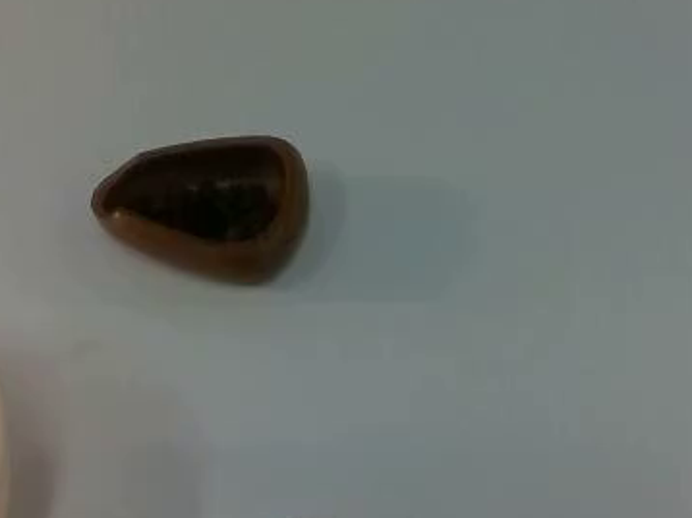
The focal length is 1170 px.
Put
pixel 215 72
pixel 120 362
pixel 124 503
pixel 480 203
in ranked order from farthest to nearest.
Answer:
1. pixel 215 72
2. pixel 480 203
3. pixel 120 362
4. pixel 124 503

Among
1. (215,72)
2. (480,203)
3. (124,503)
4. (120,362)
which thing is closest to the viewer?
(124,503)

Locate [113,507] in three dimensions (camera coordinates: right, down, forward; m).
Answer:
(-0.086, 0.092, 0.441)

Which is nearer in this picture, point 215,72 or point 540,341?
point 540,341

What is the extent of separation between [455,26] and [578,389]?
0.24m

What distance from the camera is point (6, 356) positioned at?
0.49m

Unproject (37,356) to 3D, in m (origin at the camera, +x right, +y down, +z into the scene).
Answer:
(-0.126, 0.040, 0.490)

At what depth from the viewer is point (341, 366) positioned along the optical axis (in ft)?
1.56

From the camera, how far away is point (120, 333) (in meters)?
0.49

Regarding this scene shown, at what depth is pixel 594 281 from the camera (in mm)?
497

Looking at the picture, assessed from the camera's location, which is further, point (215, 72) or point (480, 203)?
point (215, 72)

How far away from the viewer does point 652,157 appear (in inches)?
21.44

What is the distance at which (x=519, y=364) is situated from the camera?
471 mm

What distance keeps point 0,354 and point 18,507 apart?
2.95 inches

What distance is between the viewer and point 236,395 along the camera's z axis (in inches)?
18.53

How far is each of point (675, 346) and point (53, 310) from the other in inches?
10.23

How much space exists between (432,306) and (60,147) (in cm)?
20.3

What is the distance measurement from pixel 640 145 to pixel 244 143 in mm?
185

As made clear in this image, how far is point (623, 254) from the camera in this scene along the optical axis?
0.51 m

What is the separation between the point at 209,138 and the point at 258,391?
153 millimetres

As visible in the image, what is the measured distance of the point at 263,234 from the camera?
1.627 ft

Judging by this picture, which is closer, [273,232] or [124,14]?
[273,232]

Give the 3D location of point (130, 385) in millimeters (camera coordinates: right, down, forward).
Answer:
(-87, 51, 478)
